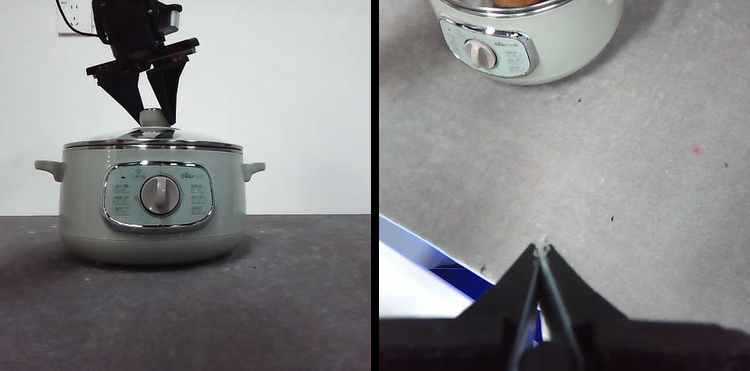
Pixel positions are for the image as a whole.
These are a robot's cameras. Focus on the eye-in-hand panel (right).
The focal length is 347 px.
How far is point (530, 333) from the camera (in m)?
0.10
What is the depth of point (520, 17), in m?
0.36
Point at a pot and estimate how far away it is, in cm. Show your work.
Position in the image: (560, 46)
Endpoints: (445, 42), (608, 42)
Apparent span = 608 - 445 = 163 px
Physical span ≈ 20.3 cm
Depth = focal length × physical span / apparent span = 347 × 20.3 / 163 = 43.2 cm
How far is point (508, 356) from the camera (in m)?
0.07
